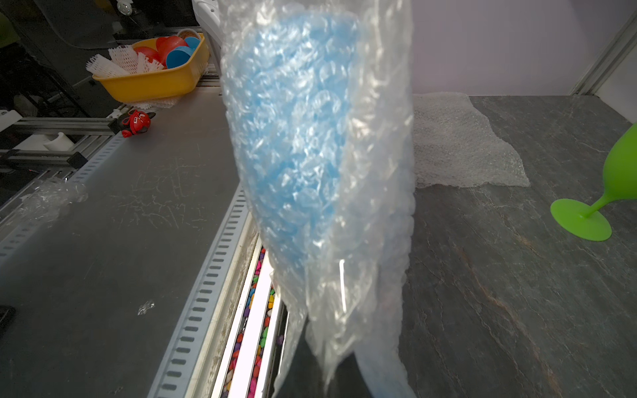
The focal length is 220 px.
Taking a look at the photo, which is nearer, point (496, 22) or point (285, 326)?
point (285, 326)

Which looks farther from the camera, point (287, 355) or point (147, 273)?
point (147, 273)

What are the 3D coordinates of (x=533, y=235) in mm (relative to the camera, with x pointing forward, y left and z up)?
(343, -330, -60)

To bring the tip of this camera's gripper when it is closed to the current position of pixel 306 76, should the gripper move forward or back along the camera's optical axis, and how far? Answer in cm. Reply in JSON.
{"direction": "back", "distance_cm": 1.7}

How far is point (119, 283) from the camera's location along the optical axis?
0.328m

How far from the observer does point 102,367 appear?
266mm

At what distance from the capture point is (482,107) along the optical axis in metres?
0.559

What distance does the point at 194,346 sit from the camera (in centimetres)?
27.6

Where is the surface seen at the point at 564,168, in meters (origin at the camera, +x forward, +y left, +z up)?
(0.422, -0.464, 0.044)

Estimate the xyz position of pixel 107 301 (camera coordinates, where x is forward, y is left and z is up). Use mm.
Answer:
(312, 297, -141)

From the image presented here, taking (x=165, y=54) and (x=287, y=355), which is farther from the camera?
(x=165, y=54)

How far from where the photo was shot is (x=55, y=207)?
0.416m

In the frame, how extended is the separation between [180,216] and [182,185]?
7.6 centimetres

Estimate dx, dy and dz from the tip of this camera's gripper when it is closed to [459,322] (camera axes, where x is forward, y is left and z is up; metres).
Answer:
(0.182, -0.172, -0.099)

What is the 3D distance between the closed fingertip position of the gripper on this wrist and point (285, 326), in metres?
0.223

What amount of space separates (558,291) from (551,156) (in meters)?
0.284

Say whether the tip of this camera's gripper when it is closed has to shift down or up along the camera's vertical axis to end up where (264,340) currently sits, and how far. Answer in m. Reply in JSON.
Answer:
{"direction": "down", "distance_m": 0.121}

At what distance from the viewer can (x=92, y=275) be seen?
1.105ft

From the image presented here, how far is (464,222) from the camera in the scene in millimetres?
363

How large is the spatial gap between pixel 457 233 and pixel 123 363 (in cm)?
47.9

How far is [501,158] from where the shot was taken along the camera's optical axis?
0.445 m

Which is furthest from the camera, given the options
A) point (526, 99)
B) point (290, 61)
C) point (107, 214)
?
point (526, 99)

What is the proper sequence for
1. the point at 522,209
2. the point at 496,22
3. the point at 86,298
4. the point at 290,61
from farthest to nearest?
the point at 496,22 > the point at 522,209 > the point at 86,298 > the point at 290,61

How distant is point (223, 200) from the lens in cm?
41.5

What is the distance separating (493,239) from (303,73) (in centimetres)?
39.3

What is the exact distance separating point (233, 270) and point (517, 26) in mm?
777

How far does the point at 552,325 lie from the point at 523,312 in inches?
1.22
